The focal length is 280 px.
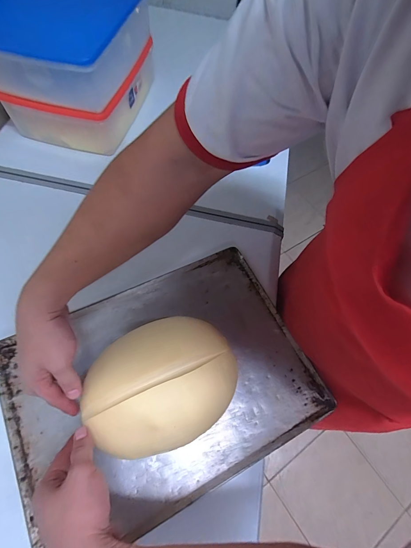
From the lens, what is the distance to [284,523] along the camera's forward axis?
106.6 centimetres

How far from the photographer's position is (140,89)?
69.7 centimetres

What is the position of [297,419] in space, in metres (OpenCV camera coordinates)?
(0.141, 0.230, 0.418)

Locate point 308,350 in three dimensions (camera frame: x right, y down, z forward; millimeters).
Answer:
(177, 137, 473)

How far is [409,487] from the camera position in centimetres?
112.9

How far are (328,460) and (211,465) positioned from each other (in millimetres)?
1191

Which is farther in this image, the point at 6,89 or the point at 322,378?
the point at 6,89

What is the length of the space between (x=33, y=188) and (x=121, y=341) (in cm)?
43.3

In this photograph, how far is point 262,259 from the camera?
0.554m

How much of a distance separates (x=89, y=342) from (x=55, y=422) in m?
0.121

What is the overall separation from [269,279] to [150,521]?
411 mm

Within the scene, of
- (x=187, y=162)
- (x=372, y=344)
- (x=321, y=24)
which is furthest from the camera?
(x=187, y=162)

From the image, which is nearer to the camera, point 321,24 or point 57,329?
point 321,24

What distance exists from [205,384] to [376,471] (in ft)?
4.438

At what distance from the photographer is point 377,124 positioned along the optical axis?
0.643 ft

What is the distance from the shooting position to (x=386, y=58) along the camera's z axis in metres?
0.174

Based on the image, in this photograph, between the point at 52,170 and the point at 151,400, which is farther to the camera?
the point at 52,170

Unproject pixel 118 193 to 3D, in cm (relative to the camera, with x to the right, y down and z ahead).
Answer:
(-8.8, -7.7, 28.2)

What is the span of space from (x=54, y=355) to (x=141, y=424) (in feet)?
0.436

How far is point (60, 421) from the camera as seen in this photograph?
0.391 metres

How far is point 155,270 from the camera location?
0.511 m

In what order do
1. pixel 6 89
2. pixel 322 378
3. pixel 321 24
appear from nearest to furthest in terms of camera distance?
1. pixel 321 24
2. pixel 322 378
3. pixel 6 89

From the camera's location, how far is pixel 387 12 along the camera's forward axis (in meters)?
0.161
